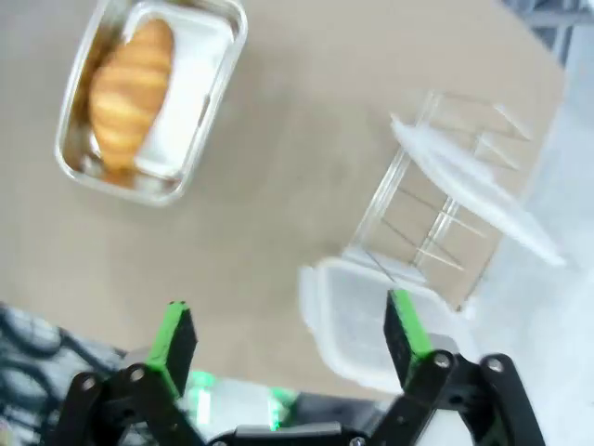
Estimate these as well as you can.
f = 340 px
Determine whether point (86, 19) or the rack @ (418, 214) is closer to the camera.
Point (86, 19) is the nearer one.
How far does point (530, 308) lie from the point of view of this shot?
Depth: 1.17 m.
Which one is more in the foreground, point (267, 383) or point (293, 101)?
Point (293, 101) is nearer.
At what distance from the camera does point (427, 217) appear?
Looks like 0.38 m.
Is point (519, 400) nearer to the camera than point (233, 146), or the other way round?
It looks like point (519, 400) is nearer.
